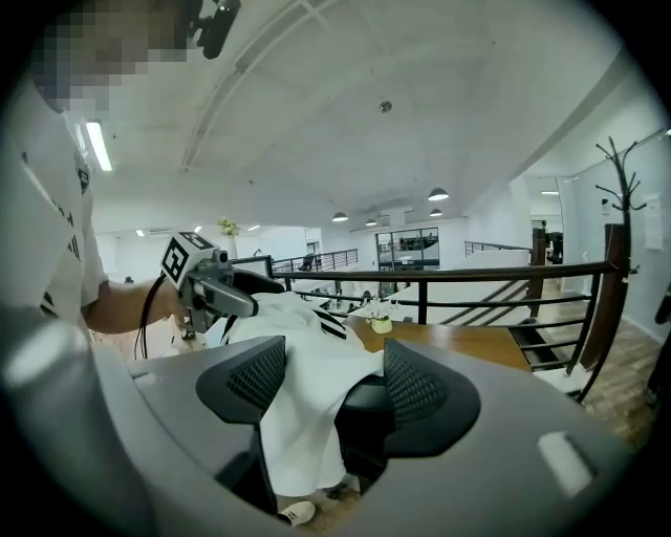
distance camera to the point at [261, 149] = 288.0 centimeters.
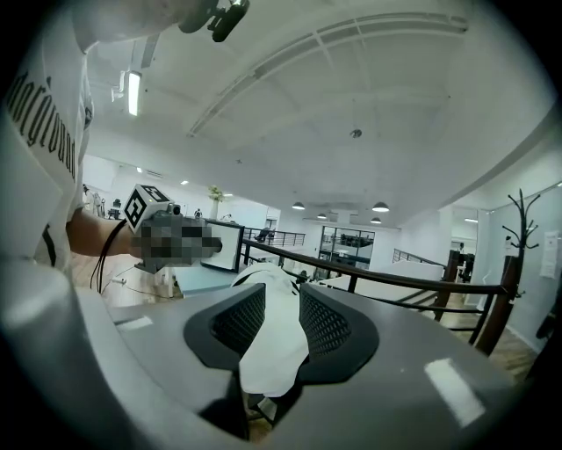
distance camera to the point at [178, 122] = 246.0 centimeters.
